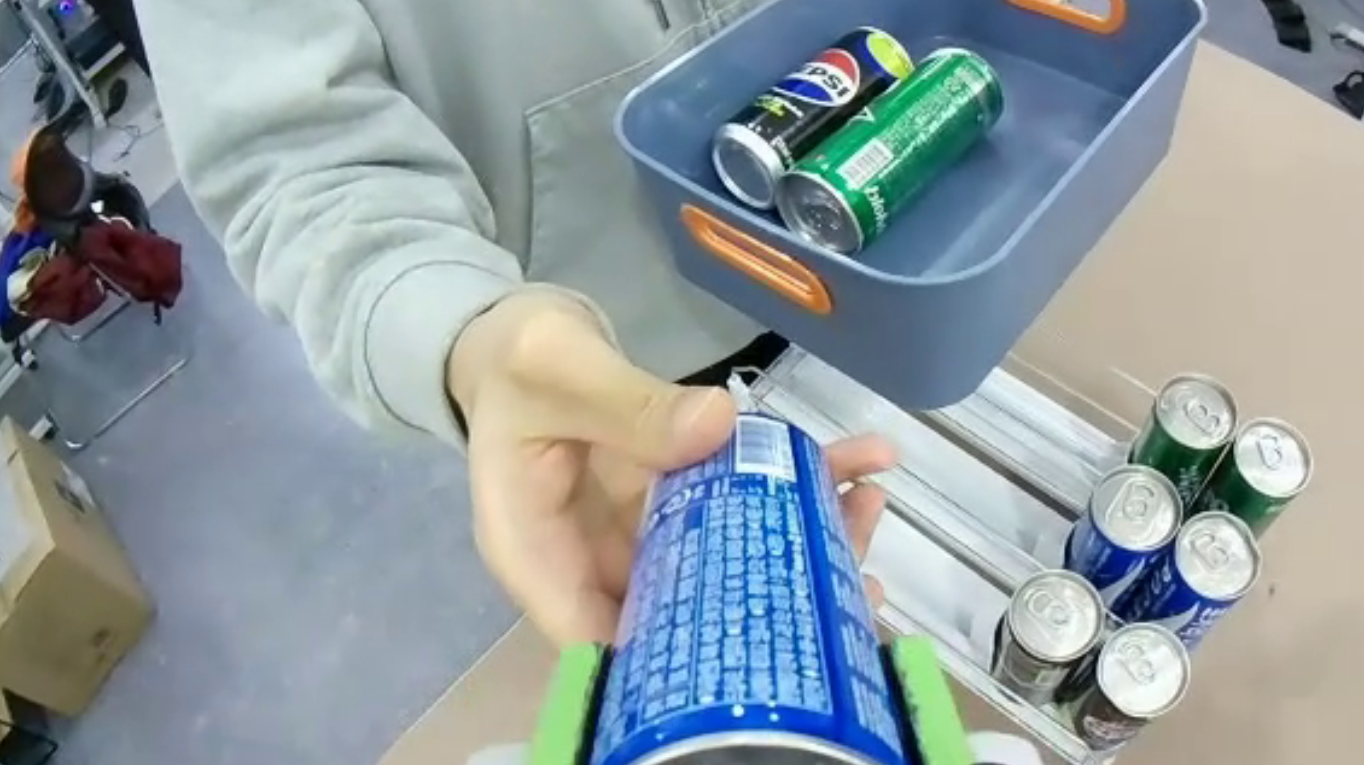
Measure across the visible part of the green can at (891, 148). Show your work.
True size ≈ 4.6 cm
Endpoints: (862, 113), (924, 187)
Size in pixels = √((924 - 862)² + (187 - 113)²) = 97 px
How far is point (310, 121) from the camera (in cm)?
36.0
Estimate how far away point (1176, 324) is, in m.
0.66
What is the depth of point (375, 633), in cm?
158.3
